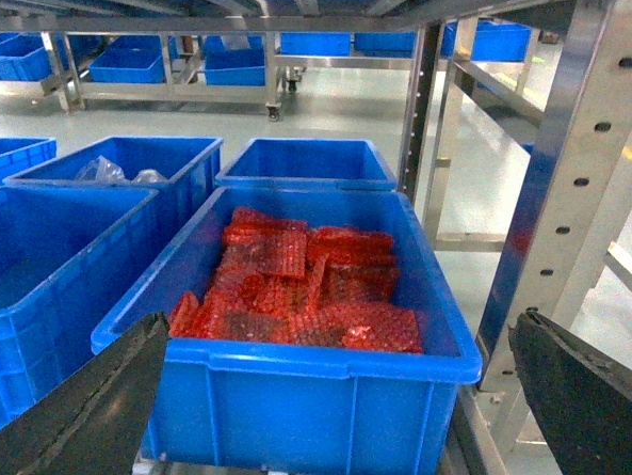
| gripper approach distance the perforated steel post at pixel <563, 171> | 26.8 centimetres |
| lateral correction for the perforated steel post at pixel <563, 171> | right |
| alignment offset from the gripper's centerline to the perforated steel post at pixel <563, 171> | 21.5 centimetres right / 7.1 centimetres down |
